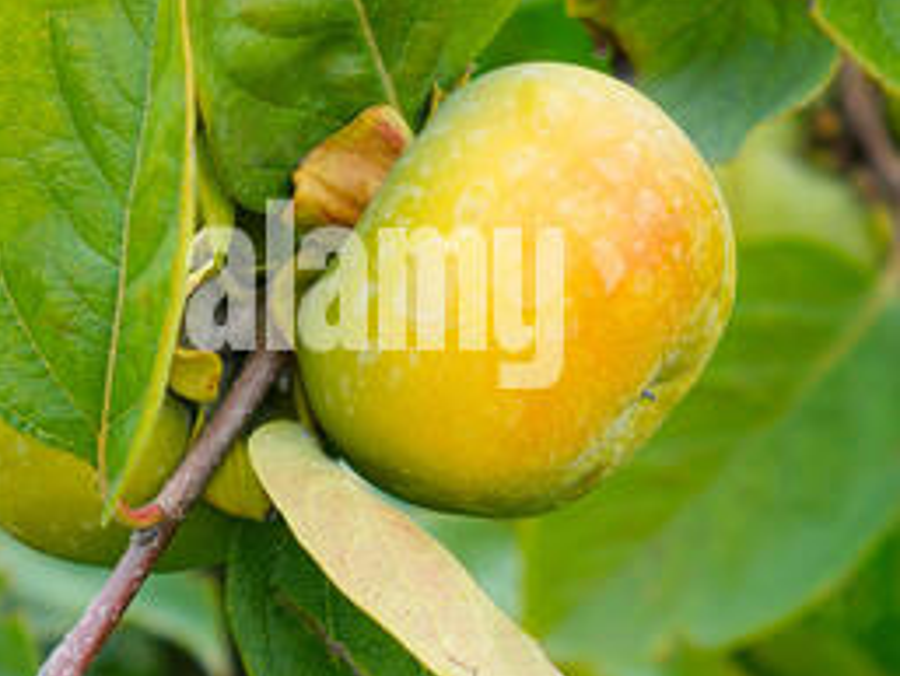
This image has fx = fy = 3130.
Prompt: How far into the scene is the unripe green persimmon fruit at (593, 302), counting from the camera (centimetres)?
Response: approximately 43.8 centimetres

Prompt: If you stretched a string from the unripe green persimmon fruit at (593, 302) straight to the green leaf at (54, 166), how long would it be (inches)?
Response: approximately 3.1 inches

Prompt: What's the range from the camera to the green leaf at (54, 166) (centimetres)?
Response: approximately 44.3 centimetres

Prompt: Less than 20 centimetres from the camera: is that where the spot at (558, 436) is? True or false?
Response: false

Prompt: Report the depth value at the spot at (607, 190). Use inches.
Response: approximately 17.3 inches

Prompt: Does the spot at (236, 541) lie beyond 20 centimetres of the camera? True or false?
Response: true

